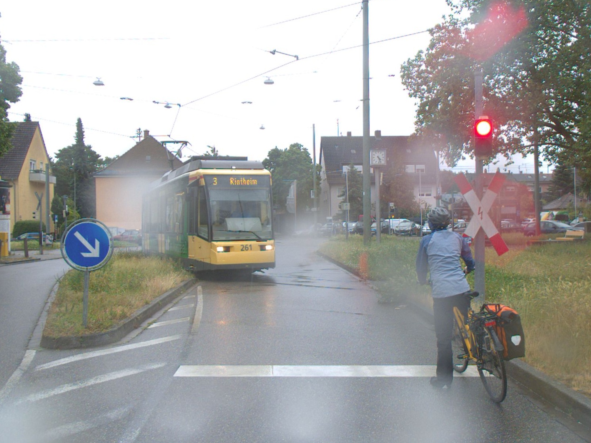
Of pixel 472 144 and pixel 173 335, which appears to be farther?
pixel 472 144

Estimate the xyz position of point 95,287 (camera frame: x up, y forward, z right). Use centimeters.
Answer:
(-122, 1244, -386)

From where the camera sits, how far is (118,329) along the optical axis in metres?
8.53

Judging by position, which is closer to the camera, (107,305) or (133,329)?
(133,329)

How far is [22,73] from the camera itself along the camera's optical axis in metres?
29.8

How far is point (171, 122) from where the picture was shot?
8.78 meters

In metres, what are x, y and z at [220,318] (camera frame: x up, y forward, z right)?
(-1.31, 9.00, -1.06)

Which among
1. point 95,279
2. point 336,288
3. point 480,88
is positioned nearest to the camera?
point 95,279

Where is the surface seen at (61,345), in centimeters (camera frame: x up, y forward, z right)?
(-155, 841, -306)

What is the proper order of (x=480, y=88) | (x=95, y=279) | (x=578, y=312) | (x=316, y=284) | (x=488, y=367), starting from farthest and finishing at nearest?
(x=480, y=88)
(x=316, y=284)
(x=95, y=279)
(x=578, y=312)
(x=488, y=367)

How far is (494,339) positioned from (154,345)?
4.80 m

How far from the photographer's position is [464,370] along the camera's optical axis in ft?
18.7

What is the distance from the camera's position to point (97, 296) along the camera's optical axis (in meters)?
11.1

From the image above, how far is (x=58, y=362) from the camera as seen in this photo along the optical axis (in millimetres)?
8306

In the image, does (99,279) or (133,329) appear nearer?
(133,329)

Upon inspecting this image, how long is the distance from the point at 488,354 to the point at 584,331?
1.88 m

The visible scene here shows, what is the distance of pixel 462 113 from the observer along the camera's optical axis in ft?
114

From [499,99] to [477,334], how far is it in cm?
3296

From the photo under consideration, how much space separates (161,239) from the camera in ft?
29.1

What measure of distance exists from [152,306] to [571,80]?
2597 centimetres

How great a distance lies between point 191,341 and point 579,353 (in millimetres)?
4837

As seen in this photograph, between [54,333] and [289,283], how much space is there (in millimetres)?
8445

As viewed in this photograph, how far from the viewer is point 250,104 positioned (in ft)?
78.9
